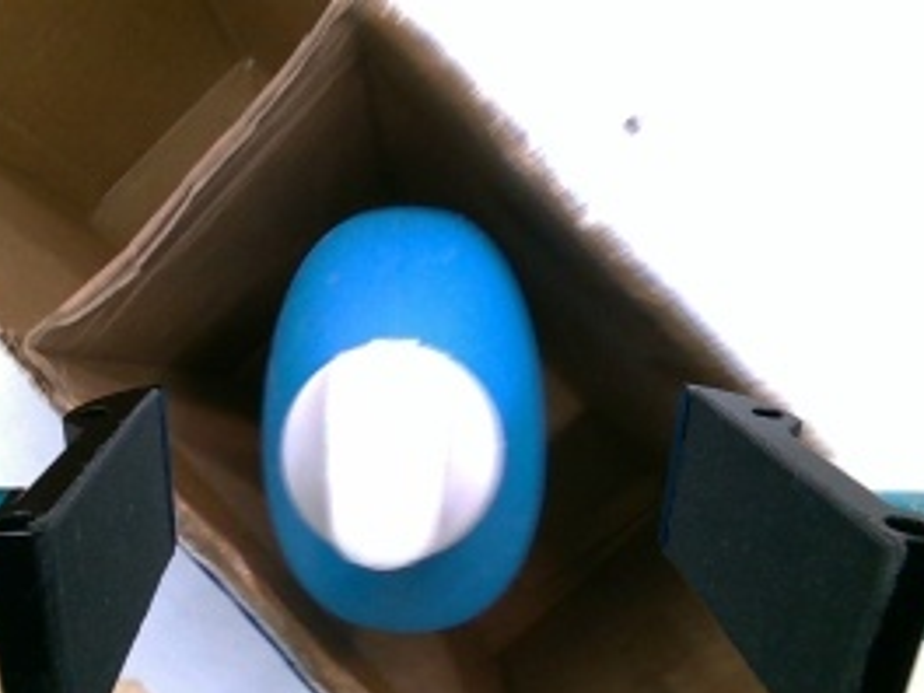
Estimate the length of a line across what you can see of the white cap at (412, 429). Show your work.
Physical size ≈ 3.1 cm
Edges: (315, 528), (470, 372)
Apparent size = √((470 − 315)² + (528 − 372)²) = 220 px
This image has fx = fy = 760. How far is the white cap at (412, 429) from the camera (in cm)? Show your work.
Depth = focal length × physical size / apparent size = 760 × 3.1 / 220 = 10.7 cm
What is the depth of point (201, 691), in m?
0.327
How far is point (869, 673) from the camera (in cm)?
7.0
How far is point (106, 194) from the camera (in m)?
0.311
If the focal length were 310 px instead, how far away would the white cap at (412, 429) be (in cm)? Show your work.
Depth = focal length × physical size / apparent size = 310 × 3.1 / 220 = 4.4 cm
